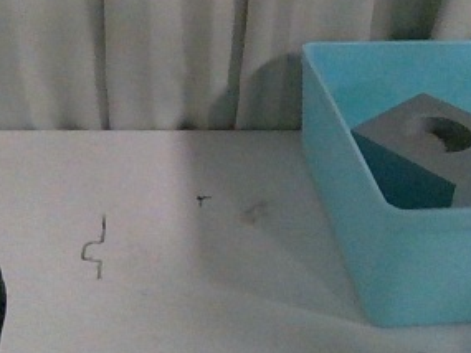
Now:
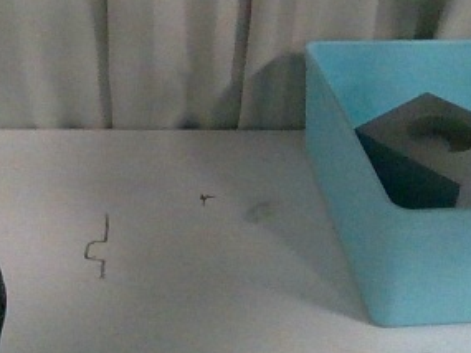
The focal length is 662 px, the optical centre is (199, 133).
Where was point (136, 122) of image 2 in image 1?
[133, 124]
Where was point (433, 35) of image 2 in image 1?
[430, 34]
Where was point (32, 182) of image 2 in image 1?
[29, 183]
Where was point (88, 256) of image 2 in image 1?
[85, 257]
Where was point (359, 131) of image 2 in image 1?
[355, 131]
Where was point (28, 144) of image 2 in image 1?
[26, 145]
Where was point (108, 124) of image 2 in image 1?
[105, 125]
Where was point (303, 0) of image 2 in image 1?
[299, 1]
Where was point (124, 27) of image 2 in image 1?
[121, 28]
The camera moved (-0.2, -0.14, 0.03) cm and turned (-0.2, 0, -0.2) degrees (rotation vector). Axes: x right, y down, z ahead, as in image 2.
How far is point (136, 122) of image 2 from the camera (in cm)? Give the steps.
Same point in image 1: (133, 124)
Lens distortion: small
With the camera's turn undone = (133, 124) rotated by (0.2, 0, 0.2) degrees = (133, 121)
Parallax in x = 133 - 136 = -3 px, too small to triangulate
Depth ~ 62.5 cm
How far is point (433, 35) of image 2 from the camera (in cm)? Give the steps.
Same point in image 1: (430, 34)
Lens distortion: small
With the camera's turn undone = (430, 34) rotated by (0.2, 0, 0.2) degrees = (430, 32)
Parallax in x = 430 - 433 = -3 px, too small to triangulate
Depth ~ 58.4 cm
